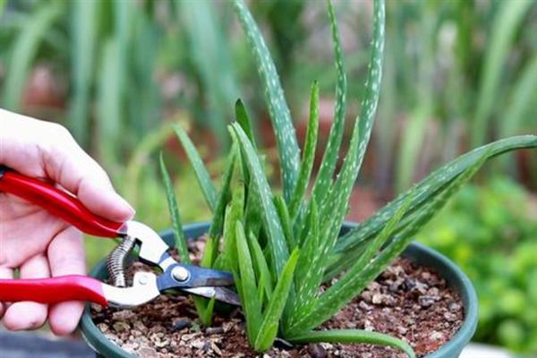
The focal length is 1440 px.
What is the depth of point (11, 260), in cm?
88.2
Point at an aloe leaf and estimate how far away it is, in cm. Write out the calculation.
Position in the image: (330, 223)
Opposite edges: (303, 305), (357, 124)
Apparent size = sqrt((357 - 303)^2 + (305 - 124)^2) = 189 px
Physical size: about 10.5 cm
Depth = focal length * physical size / apparent size = 1440 * 10.5 / 189 = 80.0 cm
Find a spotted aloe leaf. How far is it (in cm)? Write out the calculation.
Position in the image: (379, 261)
Opposite edges: (294, 333), (484, 159)
Apparent size = sqrt((484 - 294)^2 + (333 - 159)^2) = 258 px
Physical size: about 13.9 cm
Depth = focal length * physical size / apparent size = 1440 * 13.9 / 258 = 77.6 cm
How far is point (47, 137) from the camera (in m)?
0.858
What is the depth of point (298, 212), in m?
0.842
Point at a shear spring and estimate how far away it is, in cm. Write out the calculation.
Position in the image: (119, 261)
Opposite edges: (114, 285), (126, 236)
Apparent size = sqrt((126 - 114)^2 + (285 - 236)^2) = 50 px
Physical size: about 2.9 cm
Depth = focal length * physical size / apparent size = 1440 * 2.9 / 50 = 83.5 cm
